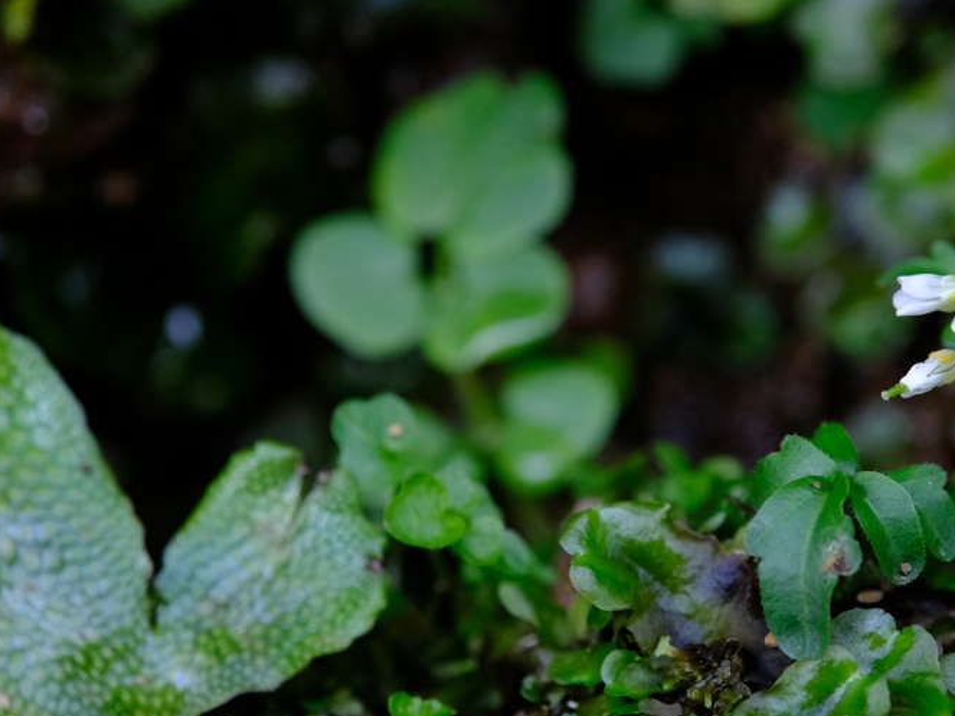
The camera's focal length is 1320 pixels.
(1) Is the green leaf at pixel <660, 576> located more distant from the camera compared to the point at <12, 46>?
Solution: No.
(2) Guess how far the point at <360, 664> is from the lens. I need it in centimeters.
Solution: Around 8.4 cm.
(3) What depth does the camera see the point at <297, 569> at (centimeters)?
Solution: It's about 7.8 cm away.
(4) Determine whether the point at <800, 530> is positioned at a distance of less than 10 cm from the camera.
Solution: Yes.
